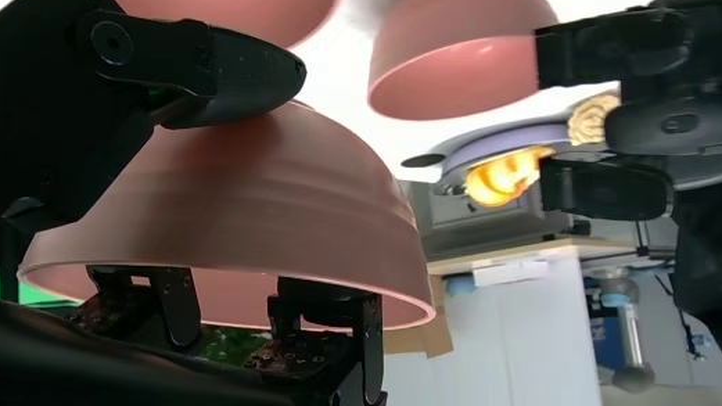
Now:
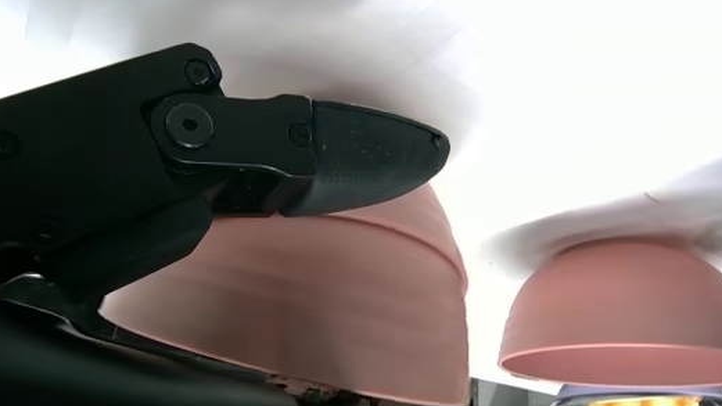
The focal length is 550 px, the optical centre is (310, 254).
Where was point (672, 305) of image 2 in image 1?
[491, 9]
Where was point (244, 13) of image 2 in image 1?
out of view
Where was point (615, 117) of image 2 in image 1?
out of view
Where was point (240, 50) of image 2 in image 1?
out of view
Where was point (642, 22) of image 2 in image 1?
out of view
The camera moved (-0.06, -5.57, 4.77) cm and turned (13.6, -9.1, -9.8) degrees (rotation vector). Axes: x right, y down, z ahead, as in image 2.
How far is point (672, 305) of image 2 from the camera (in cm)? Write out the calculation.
Same point in image 1: (491, 9)
Lens distortion: small
Corrected for the turn = (491, 9) rotated by (-13.6, 9.1, 9.8) degrees = (607, 182)
Parallax in y = 182 - 305 = -123 px
Pixels from centre = 182 - 254 = -72 px
Depth = (focal length * move down - pixels from centre * move ahead) / parallax = (550 * (-5.57) - (-72) * 4.77) / (-123) = (-3063.5 - (-343.44)) / (-123) = -2720.06 / (-123) = 22.1 cm
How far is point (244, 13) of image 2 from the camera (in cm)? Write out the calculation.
Same point in image 1: out of view, so can't triangulate
Estimated depth: about 13.8 cm
